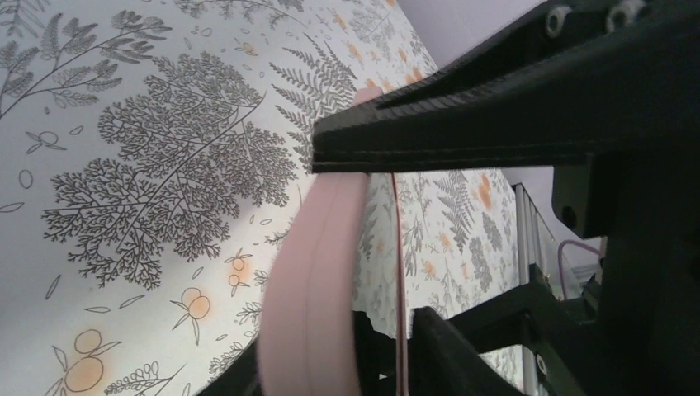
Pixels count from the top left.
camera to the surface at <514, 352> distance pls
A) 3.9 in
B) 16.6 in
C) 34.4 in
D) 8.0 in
B
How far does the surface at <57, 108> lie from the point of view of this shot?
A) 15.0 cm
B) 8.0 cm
A
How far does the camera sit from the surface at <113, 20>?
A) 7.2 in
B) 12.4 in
A
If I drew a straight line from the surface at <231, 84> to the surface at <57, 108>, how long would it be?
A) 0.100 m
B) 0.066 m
A
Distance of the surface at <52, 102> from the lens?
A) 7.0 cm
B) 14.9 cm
B
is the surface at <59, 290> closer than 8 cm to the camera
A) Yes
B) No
B
